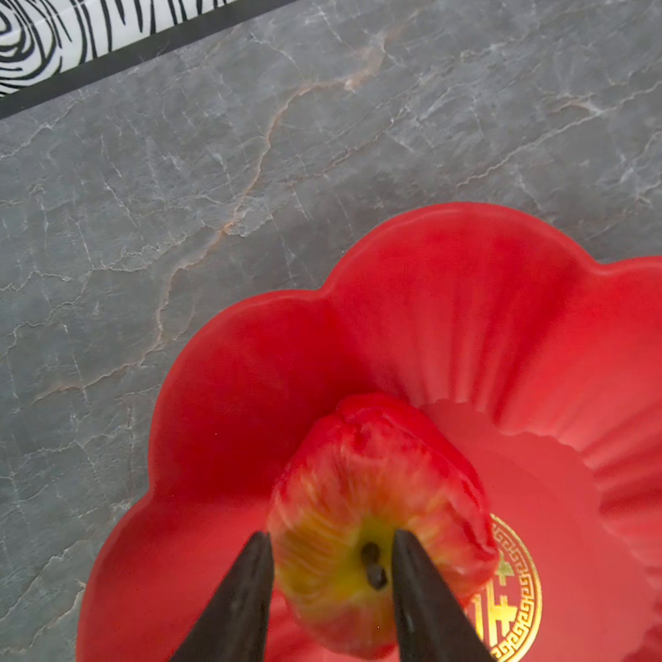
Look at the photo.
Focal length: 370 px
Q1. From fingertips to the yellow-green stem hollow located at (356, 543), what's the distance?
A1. 7 millimetres

